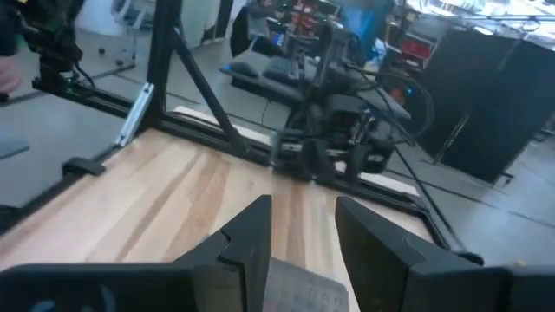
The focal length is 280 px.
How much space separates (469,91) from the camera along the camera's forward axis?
3580 millimetres

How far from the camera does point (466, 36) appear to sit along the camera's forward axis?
3.731 meters

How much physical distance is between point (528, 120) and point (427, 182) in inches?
57.13

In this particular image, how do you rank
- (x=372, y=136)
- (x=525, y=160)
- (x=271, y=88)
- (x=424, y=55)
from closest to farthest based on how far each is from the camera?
(x=372, y=136) → (x=271, y=88) → (x=424, y=55) → (x=525, y=160)

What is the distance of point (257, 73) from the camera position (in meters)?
1.171

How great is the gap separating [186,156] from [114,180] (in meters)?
0.165

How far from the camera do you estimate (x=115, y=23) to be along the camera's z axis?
11.666ft

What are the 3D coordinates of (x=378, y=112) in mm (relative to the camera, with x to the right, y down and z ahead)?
(164, -76, 461)

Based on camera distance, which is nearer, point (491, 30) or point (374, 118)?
point (374, 118)

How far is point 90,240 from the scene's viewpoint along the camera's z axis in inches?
14.87

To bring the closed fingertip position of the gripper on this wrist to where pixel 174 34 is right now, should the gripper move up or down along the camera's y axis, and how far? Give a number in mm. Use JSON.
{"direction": "up", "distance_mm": 275}

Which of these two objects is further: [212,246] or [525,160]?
[525,160]

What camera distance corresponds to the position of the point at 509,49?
321.9 centimetres

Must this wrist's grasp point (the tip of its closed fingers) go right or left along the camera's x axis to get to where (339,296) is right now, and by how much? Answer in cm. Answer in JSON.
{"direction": "right", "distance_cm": 6.7}

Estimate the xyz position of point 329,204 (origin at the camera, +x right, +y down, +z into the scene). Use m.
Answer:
(0.119, 0.105, 0.652)

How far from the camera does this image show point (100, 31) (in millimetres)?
3620

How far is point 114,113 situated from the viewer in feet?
2.224

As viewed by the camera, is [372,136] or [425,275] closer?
[425,275]

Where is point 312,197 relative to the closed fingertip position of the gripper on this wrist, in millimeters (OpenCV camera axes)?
(68, 70, 544)

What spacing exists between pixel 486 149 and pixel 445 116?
662 millimetres

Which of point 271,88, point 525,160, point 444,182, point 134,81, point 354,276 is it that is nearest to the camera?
point 354,276

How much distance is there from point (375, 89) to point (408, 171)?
3.448m

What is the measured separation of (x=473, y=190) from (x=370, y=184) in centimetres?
374.2

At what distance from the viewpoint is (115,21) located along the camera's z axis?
11.525 ft

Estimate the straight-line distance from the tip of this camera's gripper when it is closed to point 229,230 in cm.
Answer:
4.2

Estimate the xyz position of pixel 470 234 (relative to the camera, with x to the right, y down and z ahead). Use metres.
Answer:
(1.844, 0.727, 2.685)

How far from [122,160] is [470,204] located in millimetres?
3791
